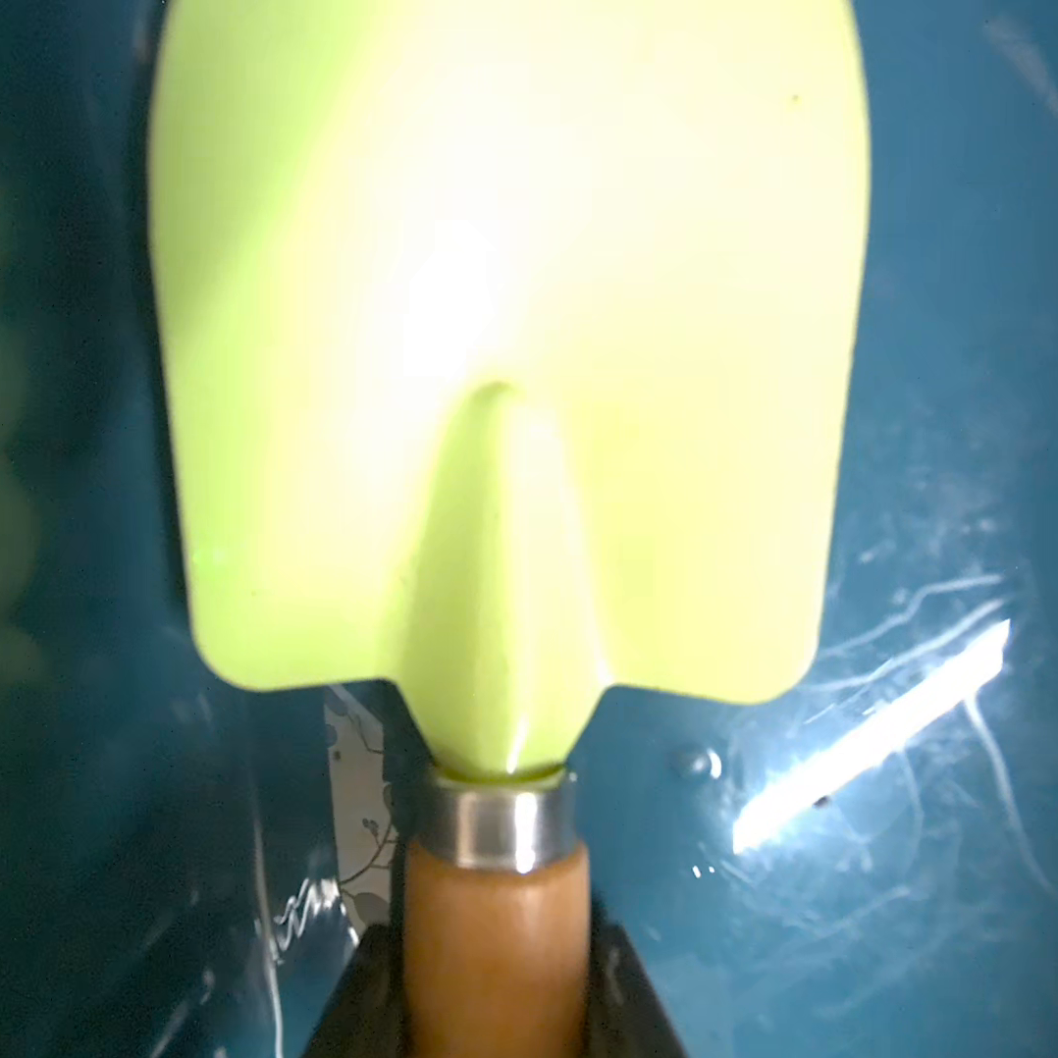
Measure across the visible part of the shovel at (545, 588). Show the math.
Physical size ≈ 7.0 cm
Edge pixels: (186, 588), (822, 588)
Size in pixels = 822 − 186 = 636 px
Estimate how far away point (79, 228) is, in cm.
6.8
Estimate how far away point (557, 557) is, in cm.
7.1
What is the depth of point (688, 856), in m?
0.10
